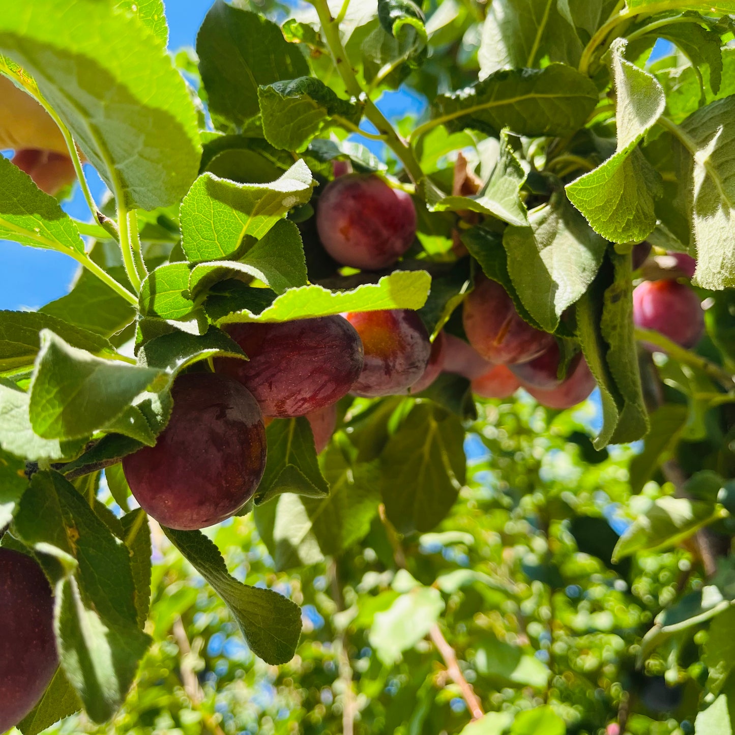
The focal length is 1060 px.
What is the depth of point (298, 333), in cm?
31.8
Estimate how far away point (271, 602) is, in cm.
32.4
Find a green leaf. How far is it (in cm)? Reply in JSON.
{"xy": [84, 593], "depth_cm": 27.6}
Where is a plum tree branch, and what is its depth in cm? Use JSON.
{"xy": [435, 628], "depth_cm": 72.6}
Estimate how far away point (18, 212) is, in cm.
32.5
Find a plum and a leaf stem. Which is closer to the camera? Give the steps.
Plum: pixel (201, 455), depth ~ 29.5 cm
Leaf stem: pixel (127, 245), depth ~ 33.4 cm
Depths: 29.5 < 33.4
Closer to the camera: plum
